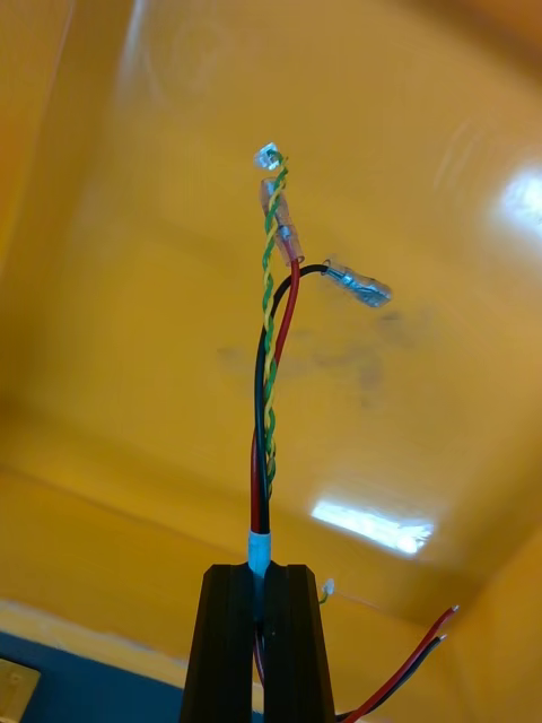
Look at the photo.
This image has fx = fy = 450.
Prompt: Tell me the distance from the viewpoint to point column 381, row 308.
A: 19.5 centimeters
B: 10.1 centimeters
Response: A

Prompt: How far off is point column 288, row 303 from point column 465, row 89?
A: 3.6 centimeters
B: 17.5 centimeters
C: 6.1 centimeters
D: 10.3 centimeters
Response: D

Prompt: Measure how far point column 131, row 417 and point column 258, row 37 are from each other.
A: 16.5 centimeters
B: 8.3 centimeters
C: 32.8 centimeters
Response: A

